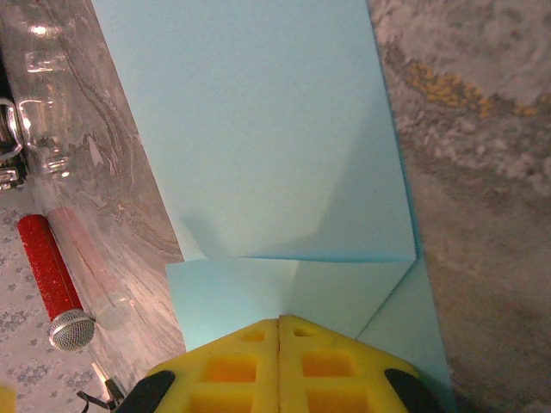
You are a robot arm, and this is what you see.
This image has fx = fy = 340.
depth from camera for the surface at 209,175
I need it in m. About 0.101 m.
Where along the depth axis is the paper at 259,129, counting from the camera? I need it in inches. About 3.0 in from the camera.
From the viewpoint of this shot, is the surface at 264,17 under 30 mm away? no
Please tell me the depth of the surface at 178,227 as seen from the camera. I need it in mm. Roughly 131 mm.
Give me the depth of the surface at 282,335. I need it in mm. It's 78 mm away.
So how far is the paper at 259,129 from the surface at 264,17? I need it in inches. They're about 0.9 in apart.
